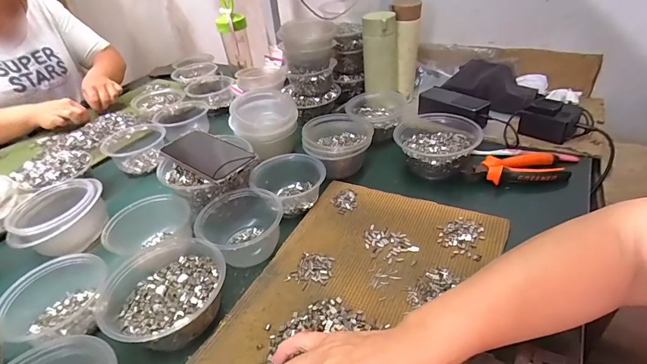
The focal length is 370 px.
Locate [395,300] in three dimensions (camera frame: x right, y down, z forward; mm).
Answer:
(81, 133, 415)

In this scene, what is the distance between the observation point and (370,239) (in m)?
0.49

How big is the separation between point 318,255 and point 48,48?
96.0cm

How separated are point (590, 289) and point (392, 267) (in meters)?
0.20

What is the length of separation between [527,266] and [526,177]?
28.9 centimetres

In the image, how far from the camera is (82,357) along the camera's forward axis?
366 millimetres

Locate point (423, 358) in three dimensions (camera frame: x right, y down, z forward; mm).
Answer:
(77, 137, 285)

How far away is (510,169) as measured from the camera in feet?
1.82

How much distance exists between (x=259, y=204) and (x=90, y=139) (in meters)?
0.50

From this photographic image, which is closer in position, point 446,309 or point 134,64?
point 446,309

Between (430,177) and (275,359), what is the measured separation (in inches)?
14.61

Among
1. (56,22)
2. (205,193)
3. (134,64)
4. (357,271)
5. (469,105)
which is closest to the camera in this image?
(357,271)

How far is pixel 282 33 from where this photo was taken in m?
0.69

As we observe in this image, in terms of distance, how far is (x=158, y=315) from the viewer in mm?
393

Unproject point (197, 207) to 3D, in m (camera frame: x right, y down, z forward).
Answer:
(-0.186, 0.037, 0.542)

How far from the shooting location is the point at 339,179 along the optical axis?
0.63 metres

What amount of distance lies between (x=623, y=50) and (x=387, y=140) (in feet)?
1.50

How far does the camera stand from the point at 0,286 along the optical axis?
514mm

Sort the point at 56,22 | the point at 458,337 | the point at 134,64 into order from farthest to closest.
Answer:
the point at 134,64, the point at 56,22, the point at 458,337

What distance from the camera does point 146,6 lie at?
1312mm

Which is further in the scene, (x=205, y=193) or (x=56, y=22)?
(x=56, y=22)

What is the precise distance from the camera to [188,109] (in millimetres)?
855

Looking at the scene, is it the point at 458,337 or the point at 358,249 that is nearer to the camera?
the point at 458,337
